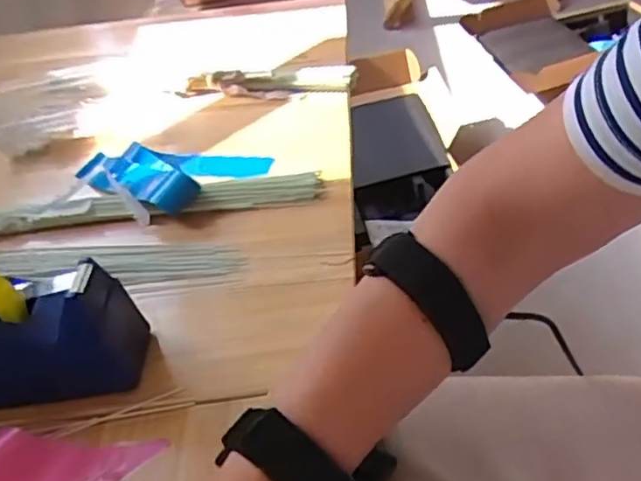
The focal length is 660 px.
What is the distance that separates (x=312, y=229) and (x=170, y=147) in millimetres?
247

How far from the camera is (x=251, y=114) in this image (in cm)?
86.1

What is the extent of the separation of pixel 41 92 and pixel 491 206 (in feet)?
2.504

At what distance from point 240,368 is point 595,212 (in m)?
0.338

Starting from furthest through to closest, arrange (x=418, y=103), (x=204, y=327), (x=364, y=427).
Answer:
(x=418, y=103) > (x=204, y=327) > (x=364, y=427)

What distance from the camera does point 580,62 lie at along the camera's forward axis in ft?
5.242

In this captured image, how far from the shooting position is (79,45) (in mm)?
1130

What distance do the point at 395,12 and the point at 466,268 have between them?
190.1 centimetres

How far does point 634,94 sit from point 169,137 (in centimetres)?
64.9

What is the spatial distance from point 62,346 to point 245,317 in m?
0.136

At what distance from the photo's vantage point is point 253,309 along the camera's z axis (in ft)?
1.906

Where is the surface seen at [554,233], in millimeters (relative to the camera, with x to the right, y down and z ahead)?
(107, -4, 291)

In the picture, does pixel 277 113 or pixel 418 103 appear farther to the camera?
pixel 418 103

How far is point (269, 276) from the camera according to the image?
625 millimetres

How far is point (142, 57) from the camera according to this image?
118.4 cm

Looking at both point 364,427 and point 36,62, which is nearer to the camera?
point 364,427

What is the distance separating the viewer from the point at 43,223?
73.6 centimetres

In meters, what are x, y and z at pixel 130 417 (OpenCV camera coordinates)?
(-0.144, 0.138, 0.534)

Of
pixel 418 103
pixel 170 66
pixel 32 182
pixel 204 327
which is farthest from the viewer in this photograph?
pixel 418 103

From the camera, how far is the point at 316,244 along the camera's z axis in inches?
25.51

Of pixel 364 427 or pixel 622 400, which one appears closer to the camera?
pixel 364 427

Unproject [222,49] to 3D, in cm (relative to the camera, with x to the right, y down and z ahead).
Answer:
(-15.4, -31.3, 117.4)

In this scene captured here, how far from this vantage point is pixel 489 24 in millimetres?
1772
